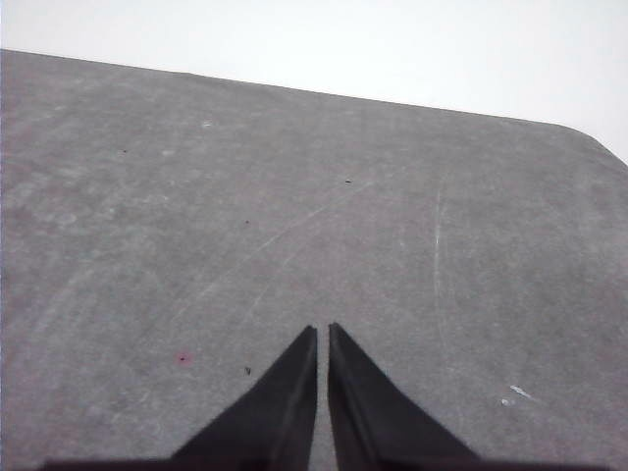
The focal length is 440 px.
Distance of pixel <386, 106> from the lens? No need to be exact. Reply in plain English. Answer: The depth is 68 cm.
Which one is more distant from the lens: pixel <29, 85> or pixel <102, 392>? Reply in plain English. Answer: Pixel <29, 85> sits farther back.
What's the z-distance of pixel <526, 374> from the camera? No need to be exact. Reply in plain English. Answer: 27 cm, roughly.
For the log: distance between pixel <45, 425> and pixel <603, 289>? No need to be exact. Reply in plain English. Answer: Roughly 38 cm in a straight line.
